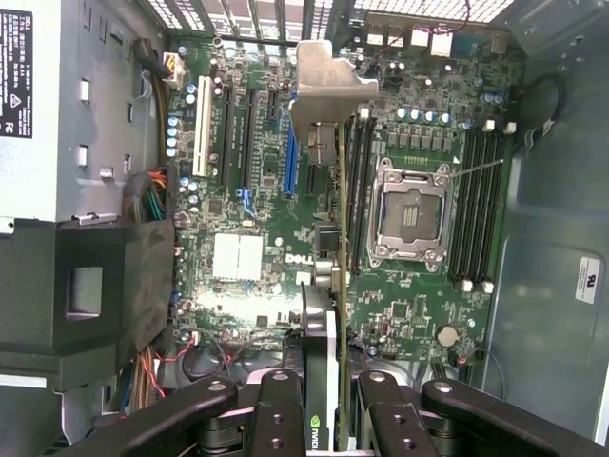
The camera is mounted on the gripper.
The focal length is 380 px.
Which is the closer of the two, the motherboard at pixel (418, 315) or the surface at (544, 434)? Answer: surface at (544, 434)
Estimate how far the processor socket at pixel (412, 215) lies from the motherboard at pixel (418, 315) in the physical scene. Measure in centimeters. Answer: 9.8
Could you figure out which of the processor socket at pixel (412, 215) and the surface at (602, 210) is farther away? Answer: processor socket at pixel (412, 215)
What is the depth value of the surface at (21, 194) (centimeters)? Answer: 20.0
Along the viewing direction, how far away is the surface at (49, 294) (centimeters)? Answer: 20.5
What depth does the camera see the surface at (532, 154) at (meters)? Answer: 0.328
